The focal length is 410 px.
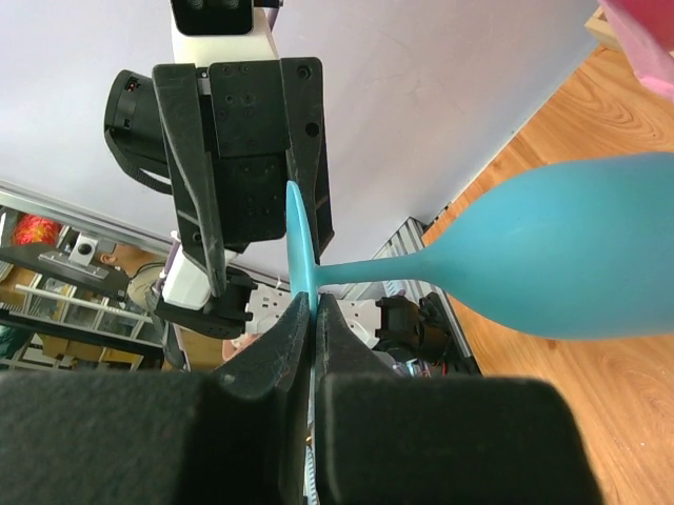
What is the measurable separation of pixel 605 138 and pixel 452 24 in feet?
0.95

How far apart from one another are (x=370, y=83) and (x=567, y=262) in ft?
2.04

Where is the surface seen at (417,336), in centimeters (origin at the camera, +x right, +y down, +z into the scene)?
(12.8, 13.2, 62.6)

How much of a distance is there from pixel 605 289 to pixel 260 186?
0.17 meters

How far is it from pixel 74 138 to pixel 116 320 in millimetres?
3844

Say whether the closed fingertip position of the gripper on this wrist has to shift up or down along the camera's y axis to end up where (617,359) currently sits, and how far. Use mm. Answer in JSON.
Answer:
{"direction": "down", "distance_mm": 106}

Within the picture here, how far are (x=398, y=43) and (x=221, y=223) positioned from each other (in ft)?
1.83

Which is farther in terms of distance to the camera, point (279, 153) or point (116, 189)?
point (116, 189)

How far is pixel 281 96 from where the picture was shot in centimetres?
22.4

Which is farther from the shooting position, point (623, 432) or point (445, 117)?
point (445, 117)

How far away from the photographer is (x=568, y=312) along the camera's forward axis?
0.508 feet

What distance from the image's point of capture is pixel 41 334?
151.89 inches

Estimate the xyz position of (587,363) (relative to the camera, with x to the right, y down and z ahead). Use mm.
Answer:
(306, 138, 490)

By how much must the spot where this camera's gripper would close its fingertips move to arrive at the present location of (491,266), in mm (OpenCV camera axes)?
(67, -13, 8)

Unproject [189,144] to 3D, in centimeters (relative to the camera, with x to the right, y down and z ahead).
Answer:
(-7.1, -5.2, 20.1)

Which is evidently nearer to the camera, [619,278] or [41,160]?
[619,278]

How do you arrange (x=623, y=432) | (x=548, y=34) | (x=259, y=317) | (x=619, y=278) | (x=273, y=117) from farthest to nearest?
1. (x=548, y=34)
2. (x=259, y=317)
3. (x=623, y=432)
4. (x=273, y=117)
5. (x=619, y=278)

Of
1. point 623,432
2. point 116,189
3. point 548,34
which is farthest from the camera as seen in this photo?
point 116,189

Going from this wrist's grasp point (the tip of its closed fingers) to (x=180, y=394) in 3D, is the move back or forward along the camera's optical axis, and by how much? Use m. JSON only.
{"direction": "back", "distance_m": 0.117}

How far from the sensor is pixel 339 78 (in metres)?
0.68

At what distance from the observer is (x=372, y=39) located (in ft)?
2.13

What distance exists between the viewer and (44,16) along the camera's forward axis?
57.1 centimetres

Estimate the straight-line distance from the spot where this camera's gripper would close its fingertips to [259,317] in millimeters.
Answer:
441

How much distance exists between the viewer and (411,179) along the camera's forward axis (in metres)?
0.84

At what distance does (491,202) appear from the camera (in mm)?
166

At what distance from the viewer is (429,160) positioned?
0.81 m

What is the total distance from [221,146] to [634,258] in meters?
0.19
